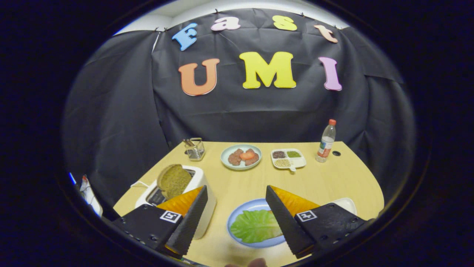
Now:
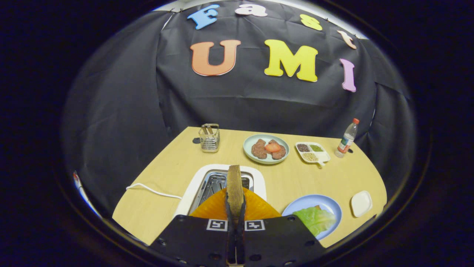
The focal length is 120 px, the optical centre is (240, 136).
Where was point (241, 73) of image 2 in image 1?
[224, 90]
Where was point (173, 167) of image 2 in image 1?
hidden
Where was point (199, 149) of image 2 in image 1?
[188, 158]
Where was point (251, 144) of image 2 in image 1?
[229, 153]
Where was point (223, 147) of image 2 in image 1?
[207, 156]
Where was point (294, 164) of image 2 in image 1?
[265, 170]
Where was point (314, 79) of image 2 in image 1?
[293, 85]
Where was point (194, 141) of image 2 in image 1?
[186, 152]
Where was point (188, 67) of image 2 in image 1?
[179, 88]
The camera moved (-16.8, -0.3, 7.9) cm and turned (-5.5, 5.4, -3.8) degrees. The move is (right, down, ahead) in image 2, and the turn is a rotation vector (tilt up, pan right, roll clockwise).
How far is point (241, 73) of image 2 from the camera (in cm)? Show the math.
In image 1: (224, 90)
Lens distortion: too large to triangulate
Depth ≈ 62.0 cm
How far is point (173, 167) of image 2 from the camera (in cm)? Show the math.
In image 1: hidden, so can't triangulate
Depth ≈ 38.3 cm
